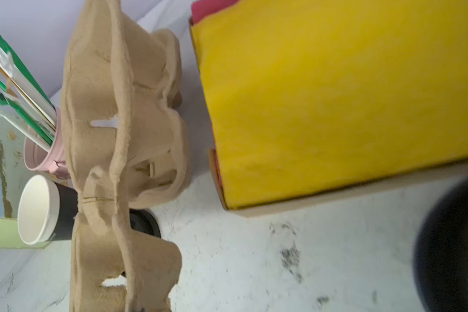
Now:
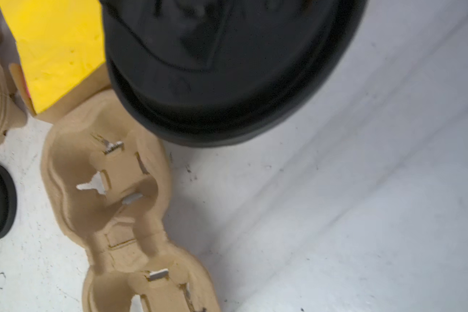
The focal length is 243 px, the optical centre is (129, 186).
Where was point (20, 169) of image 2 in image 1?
[171, 226]
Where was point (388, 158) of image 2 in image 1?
out of view
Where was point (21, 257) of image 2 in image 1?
hidden
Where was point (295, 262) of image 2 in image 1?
out of view
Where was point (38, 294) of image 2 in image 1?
out of view
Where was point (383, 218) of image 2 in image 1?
out of view
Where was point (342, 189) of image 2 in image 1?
out of view
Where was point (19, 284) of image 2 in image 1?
out of view
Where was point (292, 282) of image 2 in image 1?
out of view
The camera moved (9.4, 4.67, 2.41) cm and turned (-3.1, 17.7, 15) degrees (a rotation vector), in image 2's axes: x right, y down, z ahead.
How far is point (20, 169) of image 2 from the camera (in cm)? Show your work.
Same point in image 1: (171, 226)
Lens distortion: small
Without the rotation = (171, 226) rotated by (3.1, -17.7, -15) degrees = (103, 210)
Parallax in x = 103 - 20 = 83 px
Pixels from centre = 103 - 129 = -26 px
Depth = (focal length * move right - pixels from centre * move ahead) / parallax = (243 * 9.4 - (-26) * 2.41) / 83 = (2284.2 - (-62.66)) / 83 = 2346.86 / 83 = 28.3 cm
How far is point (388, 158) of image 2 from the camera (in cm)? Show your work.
Same point in image 1: out of view, so can't triangulate
Estimated depth ~ 14.4 cm
